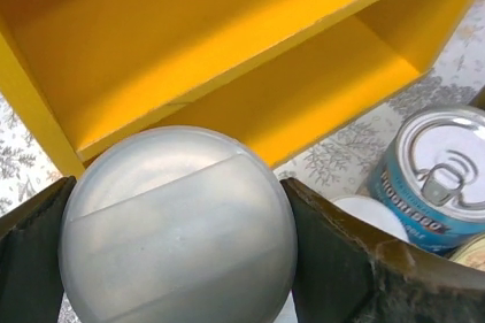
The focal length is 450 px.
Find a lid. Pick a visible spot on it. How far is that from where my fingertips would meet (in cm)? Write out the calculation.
Where the fingertips would meet: pixel (179, 185), depth ≈ 14.9 cm
Lid: pixel (367, 209), depth ≈ 31.8 cm
Ahead = object depth − fingertip depth = 31.8 − 14.9 = 16.9 cm
Right of the fingertips ≈ 13.3 cm
Down from the fingertips ≈ 3.9 cm
Total distance = √(ahead² + right² + down²) = √(16.9² + 13.3² + 3.9²) = 21.9 cm
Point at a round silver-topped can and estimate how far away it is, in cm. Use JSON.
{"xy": [454, 172], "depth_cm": 29.3}
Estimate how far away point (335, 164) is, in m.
0.42
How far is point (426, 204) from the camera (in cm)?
28.7
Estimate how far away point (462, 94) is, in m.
0.44
